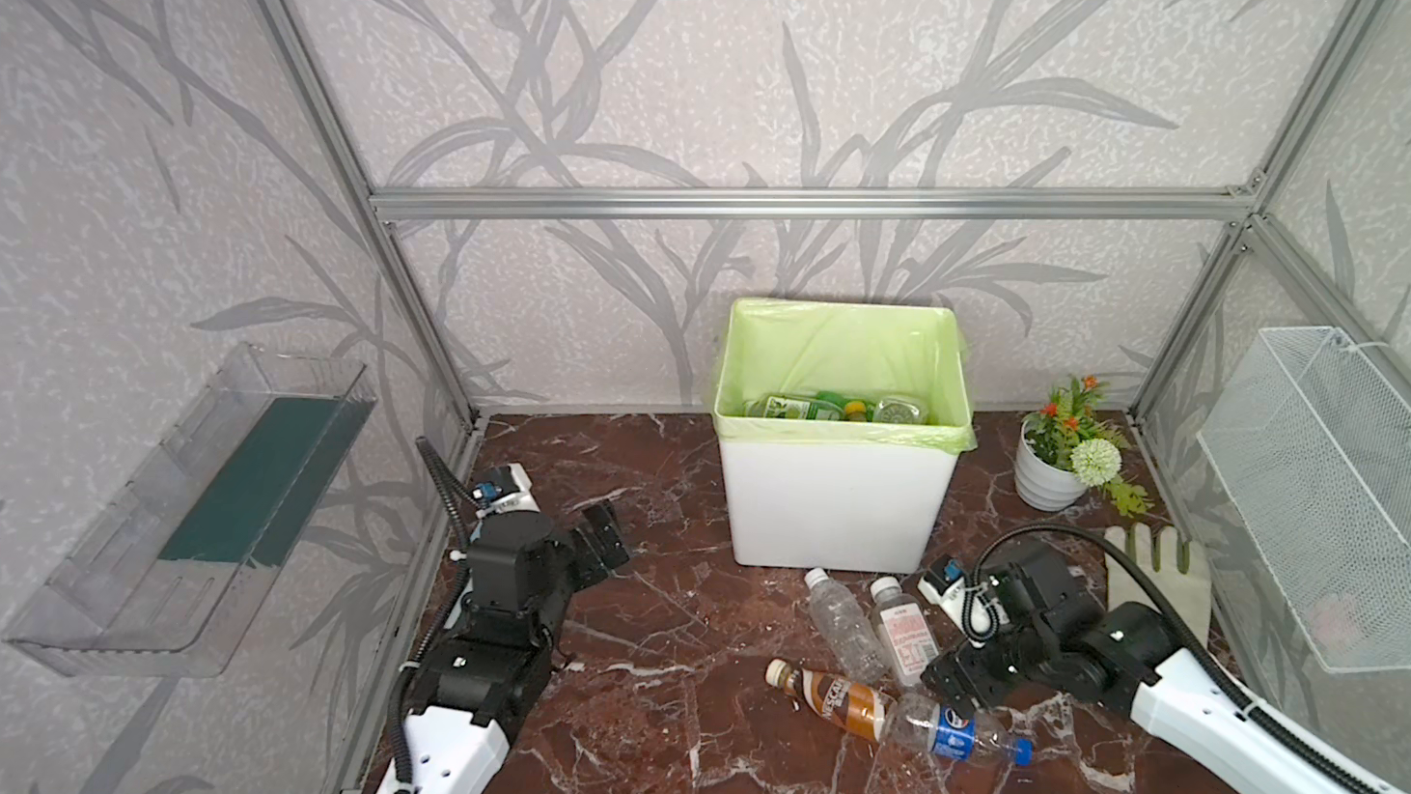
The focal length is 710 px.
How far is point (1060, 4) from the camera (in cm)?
81.6
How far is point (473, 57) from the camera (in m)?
0.84
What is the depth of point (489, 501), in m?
0.64
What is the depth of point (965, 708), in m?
0.72
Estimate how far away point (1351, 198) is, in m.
0.84
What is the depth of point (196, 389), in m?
0.71
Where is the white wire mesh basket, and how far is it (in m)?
(1366, 564), 0.792 m
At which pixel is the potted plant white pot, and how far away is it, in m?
(1067, 449), 1.005 m
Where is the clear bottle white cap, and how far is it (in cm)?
(847, 633), 95.5 cm
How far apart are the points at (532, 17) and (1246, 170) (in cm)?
93.7
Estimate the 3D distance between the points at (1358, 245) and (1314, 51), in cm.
24.0
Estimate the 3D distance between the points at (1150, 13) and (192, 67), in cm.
102.6
